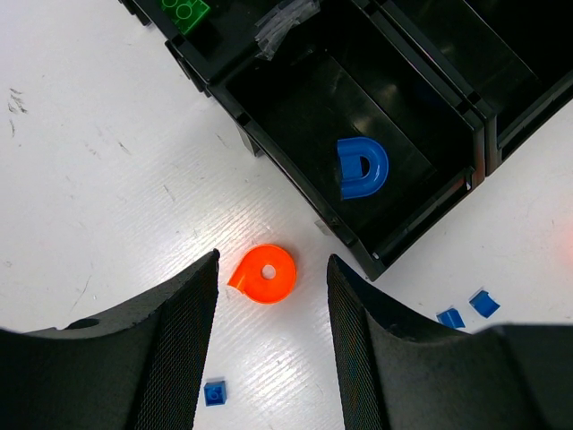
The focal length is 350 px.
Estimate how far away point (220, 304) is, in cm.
29.9
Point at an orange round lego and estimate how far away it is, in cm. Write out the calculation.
Pixel: (263, 287)
Endpoints: (251, 299), (283, 249)
Size in the image = √((283 - 251)² + (299 - 249)²) = 59 px
Real size ≈ 4.8 cm
Distance from the camera = focal length × real size / size in the image = 350 × 4.8 / 59 = 28.5 cm
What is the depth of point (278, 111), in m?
0.303
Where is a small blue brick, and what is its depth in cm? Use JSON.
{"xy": [450, 317], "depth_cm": 29.1}
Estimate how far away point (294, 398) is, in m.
0.295
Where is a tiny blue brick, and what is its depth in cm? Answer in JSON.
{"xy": [216, 393], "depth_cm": 29.0}
